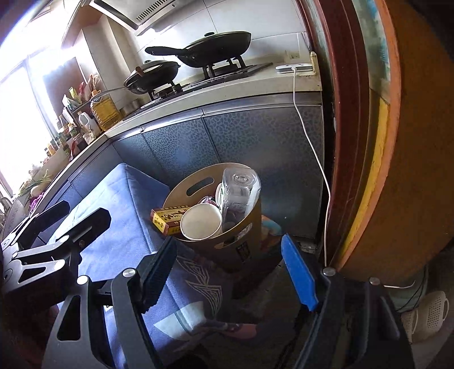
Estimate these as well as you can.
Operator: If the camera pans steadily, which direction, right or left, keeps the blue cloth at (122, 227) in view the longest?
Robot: left
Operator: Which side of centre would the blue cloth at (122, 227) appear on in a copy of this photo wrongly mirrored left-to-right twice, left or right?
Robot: left
